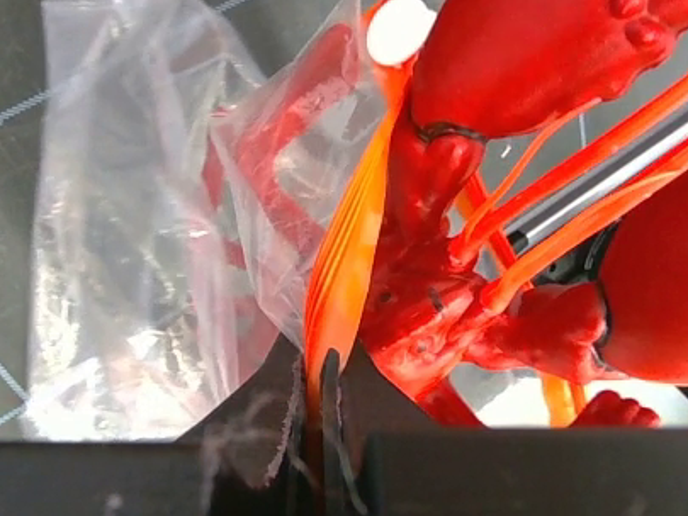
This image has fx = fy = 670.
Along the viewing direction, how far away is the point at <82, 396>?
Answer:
11.2 in.
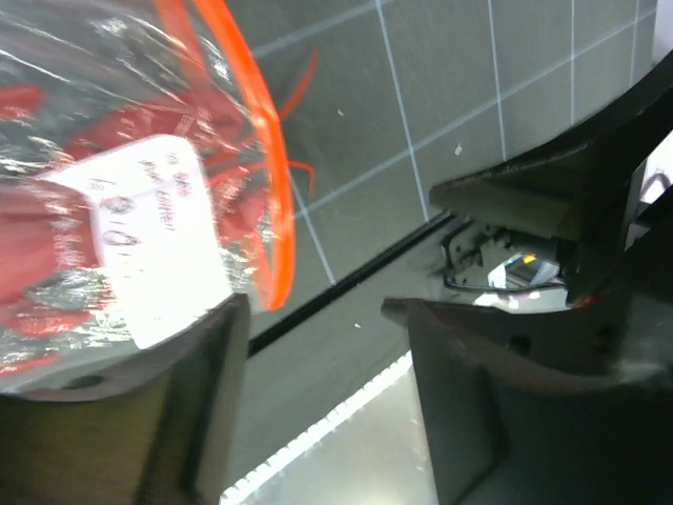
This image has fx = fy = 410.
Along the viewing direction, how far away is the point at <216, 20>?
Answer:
9.1 in.
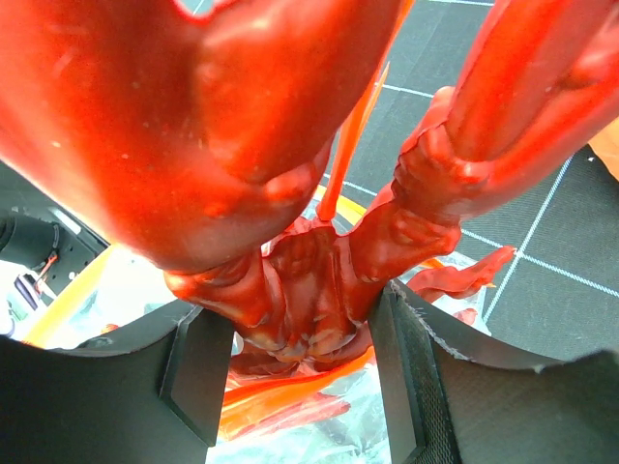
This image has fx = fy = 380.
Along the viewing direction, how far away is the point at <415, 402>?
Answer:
3.5 in.
